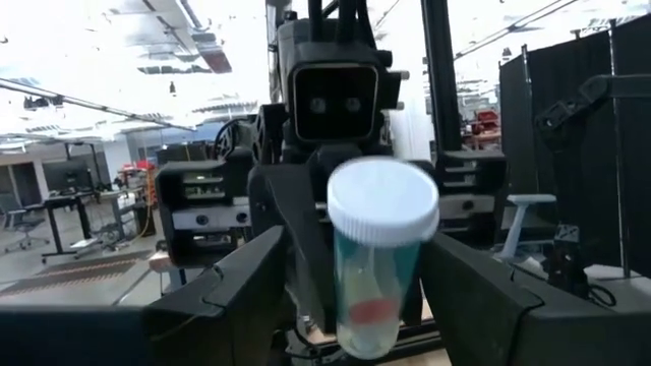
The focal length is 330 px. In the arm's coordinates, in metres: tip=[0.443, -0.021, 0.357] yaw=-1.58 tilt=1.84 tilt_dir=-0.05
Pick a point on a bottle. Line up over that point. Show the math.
Bottle: at (382, 192)
Spot straight below the gripper: (370, 329)
Gap right in the image ≈ 0.007 m
Gap up in the image ≈ -0.021 m, ignoring height (the point only appears above the landing spot because of the viewpoint)
Image right, in the arm's axes = (cos(yaw), sin(yaw)) = (cos(-1.58), sin(-1.58)) = (-0.009, -1.000)
Image up, in the arm's axes = (-sin(yaw), cos(yaw)) = (1.000, -0.009)
Move = gap right × image right + gap up × image up = 0.007 × (-0.009, -1.000) + (-0.021) × (1.000, -0.009) = (-0.021, -0.007) m
New position = tip + move = (0.443, -0.021) + (-0.021, -0.007) = (0.422, -0.028) m
Distance to move = √((-0.021)² + (-0.007)²) = 0.022 m
Already lined up (within 0.02 m)? 0.022 ≥ 0.02, so no
